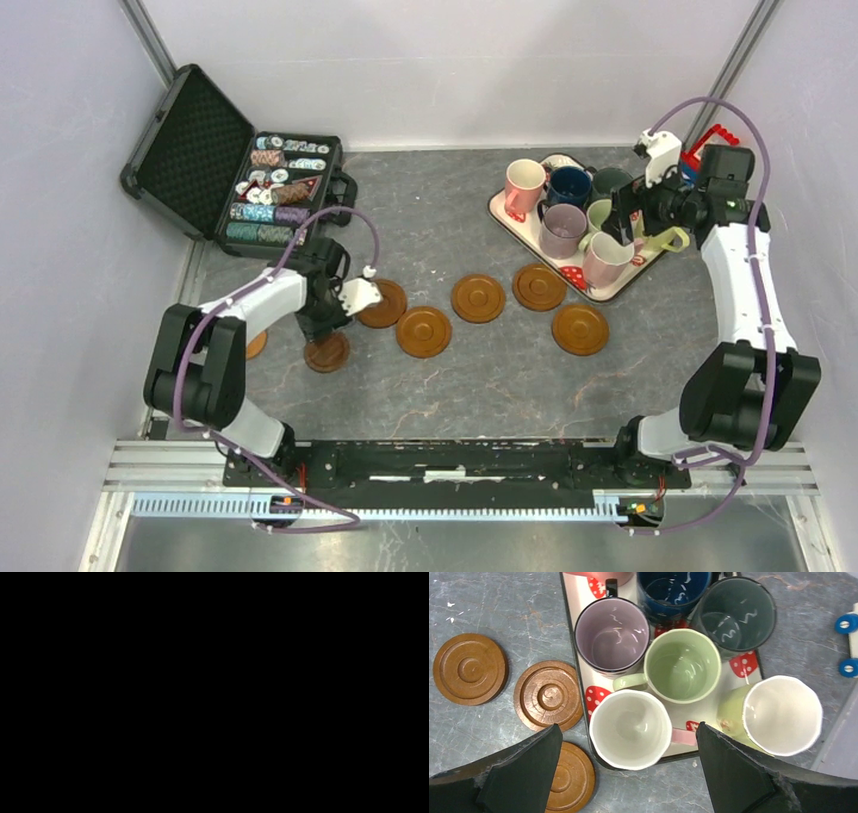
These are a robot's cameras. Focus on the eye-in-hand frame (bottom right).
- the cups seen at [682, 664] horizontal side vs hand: Right.
